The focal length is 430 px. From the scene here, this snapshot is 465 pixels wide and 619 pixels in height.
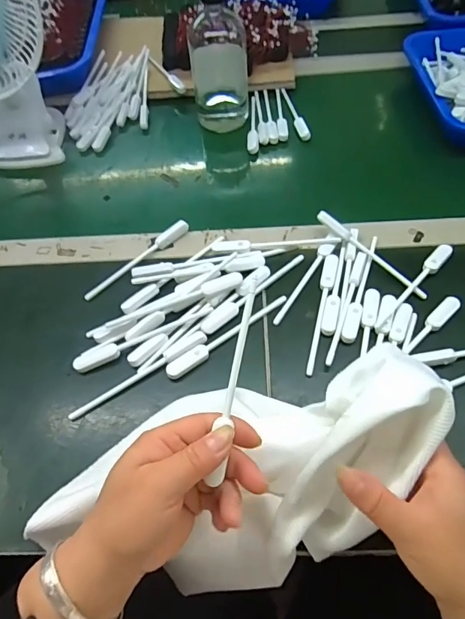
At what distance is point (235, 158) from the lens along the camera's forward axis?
0.685m

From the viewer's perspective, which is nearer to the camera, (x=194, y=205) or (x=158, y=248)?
(x=158, y=248)

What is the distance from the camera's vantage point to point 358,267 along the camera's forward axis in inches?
17.83

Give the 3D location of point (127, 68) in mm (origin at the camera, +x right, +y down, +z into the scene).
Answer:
(-172, -393, 696)

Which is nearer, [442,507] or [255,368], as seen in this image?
[442,507]

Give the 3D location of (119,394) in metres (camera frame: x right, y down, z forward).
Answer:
(-0.105, 0.079, 0.397)

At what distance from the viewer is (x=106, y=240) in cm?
51.8

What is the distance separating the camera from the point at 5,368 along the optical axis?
421mm

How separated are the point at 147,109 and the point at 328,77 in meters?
0.301

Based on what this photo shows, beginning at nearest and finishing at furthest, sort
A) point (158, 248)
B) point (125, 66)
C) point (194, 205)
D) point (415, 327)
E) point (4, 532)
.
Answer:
point (4, 532), point (415, 327), point (158, 248), point (194, 205), point (125, 66)

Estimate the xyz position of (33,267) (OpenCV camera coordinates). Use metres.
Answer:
(-0.231, -0.048, 0.495)

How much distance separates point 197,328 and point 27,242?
26.0 cm

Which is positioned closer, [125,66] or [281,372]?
[281,372]

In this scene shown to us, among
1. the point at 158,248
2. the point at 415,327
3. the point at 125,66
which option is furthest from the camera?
the point at 125,66

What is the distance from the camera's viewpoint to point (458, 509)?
253mm

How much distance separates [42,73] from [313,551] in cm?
69.1

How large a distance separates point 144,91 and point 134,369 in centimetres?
49.1

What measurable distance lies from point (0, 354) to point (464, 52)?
2.560 feet

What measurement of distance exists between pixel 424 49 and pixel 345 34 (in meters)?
0.206

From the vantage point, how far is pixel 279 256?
1.567ft

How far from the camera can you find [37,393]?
1.325 feet

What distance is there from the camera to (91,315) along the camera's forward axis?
0.452 meters

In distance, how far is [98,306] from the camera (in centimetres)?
45.7
